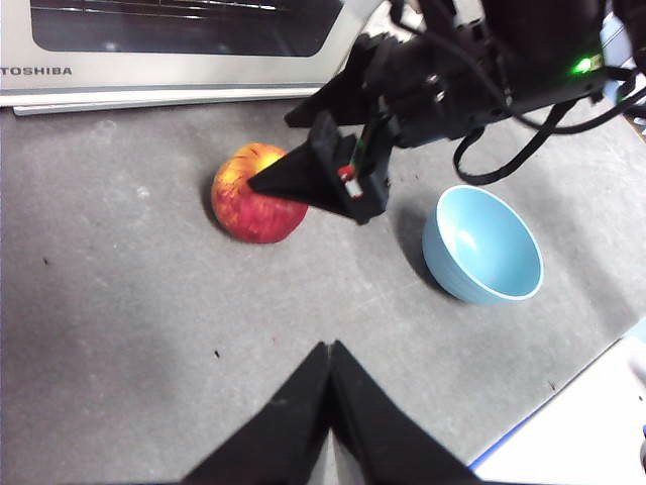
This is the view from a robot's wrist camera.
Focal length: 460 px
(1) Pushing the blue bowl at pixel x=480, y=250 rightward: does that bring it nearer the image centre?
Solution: no
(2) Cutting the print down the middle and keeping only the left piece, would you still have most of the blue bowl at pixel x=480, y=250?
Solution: no
